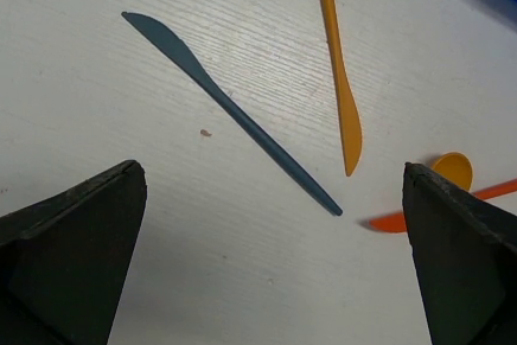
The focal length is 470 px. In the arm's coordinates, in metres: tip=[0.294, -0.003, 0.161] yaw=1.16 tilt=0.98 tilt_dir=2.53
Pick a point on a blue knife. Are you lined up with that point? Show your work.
Blue knife: at (233, 110)
Spot straight below the gripper: (216, 162)
Offset right in the picture ≈ 0.010 m
Offset up in the picture ≈ 0.033 m
Picture right, in the arm's axes = (cos(yaw), sin(yaw)) = (cos(1.16), sin(1.16)) = (0.399, 0.917)
Picture up, in the arm's axes = (-sin(yaw), cos(yaw)) = (-0.917, 0.399)
Move = offset right × picture right + offset up × picture up = 0.010 × (0.399, 0.917) + 0.033 × (-0.917, 0.399) = (-0.026, 0.022) m
Target = tip + move = (0.294, -0.003) + (-0.026, 0.022) = (0.268, 0.019) m
Distance to move = √((-0.026)² + 0.022²) = 0.034 m
Lined up (within 0.02 m)? 0.034 ≥ 0.02, so no
